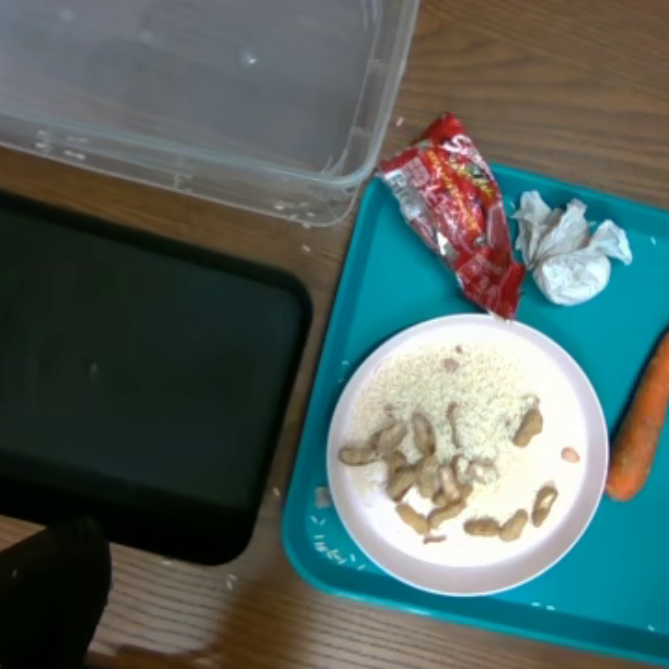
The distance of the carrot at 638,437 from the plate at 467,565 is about 14 cm.
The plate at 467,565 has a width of 19 cm.
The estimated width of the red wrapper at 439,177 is 6 cm.
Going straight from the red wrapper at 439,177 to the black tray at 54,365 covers 28 cm.
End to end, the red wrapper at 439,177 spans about 12 cm.
